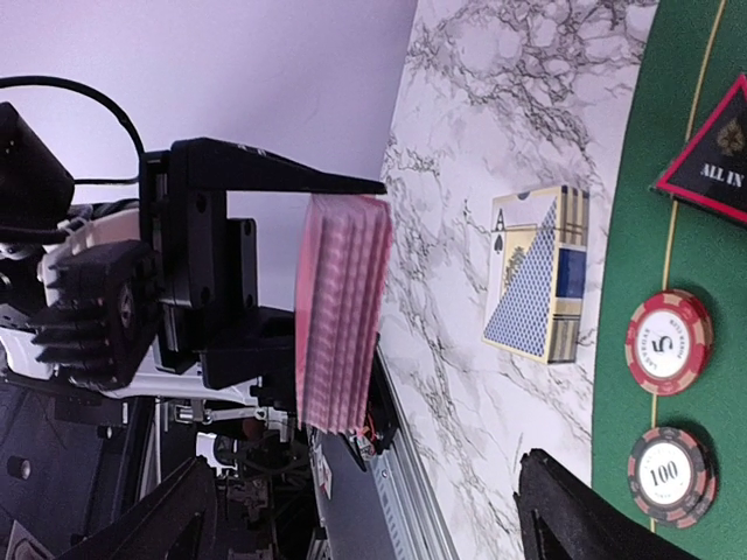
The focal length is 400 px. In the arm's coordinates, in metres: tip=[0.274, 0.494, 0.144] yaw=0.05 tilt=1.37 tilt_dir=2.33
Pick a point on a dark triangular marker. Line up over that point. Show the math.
Dark triangular marker: at (706, 175)
Spot straight below the gripper: (651, 433)
Error right in the image ≈ 0.055 m
Error up in the image ≈ 0.086 m
Image right, in the arm's axes = (cos(yaw), sin(yaw)) = (cos(0.05), sin(0.05)) = (0.999, 0.050)
Image up, in the arm's axes = (-sin(yaw), cos(yaw)) = (-0.050, 0.999)
Move = error right * image right + error up * image up = 0.055 * (0.999, 0.050) + 0.086 * (-0.050, 0.999) = (0.051, 0.089) m
New position = tip + move = (0.274, 0.494) + (0.051, 0.089) = (0.325, 0.583) m
Length of the move = sqrt(0.051^2 + 0.089^2) = 0.103 m
Lined up already (within 0.02 m)? 0.103 >= 0.02, so no
